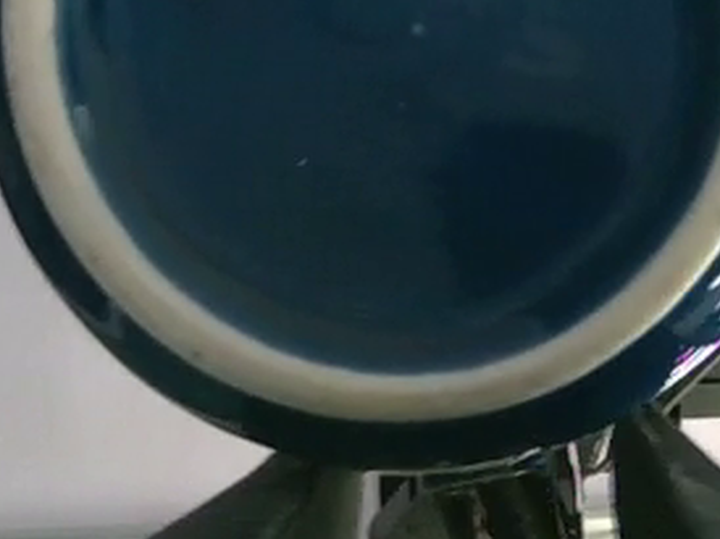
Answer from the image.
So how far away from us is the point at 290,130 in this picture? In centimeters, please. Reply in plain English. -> From the viewpoint of this photo, the point at 290,130 is 10.1 centimeters away.
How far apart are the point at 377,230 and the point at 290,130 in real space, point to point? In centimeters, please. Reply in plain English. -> Measured point to point, the point at 377,230 and the point at 290,130 are 1.3 centimeters apart.
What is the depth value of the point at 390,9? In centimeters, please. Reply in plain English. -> The distance from the camera to the point at 390,9 is 10.0 centimeters.
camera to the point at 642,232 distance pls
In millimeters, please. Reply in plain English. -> From the viewpoint of this photo, the point at 642,232 is 95 millimeters away.
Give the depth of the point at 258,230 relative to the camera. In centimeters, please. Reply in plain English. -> The range from the camera to the point at 258,230 is 10.2 centimeters.
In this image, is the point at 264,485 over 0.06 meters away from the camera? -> yep
